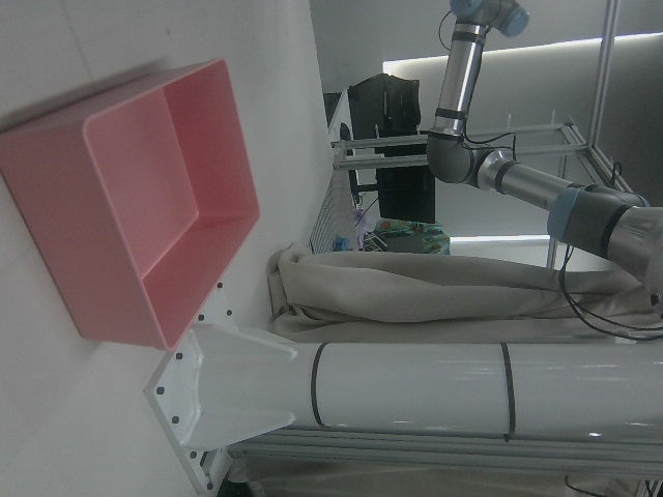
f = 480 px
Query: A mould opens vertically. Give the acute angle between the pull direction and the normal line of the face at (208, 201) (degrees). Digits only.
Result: 89
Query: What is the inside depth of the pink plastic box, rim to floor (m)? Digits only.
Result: 0.097
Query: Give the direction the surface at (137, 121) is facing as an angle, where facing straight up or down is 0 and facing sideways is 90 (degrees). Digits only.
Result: 1
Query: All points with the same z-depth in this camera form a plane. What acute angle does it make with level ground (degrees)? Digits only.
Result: 78
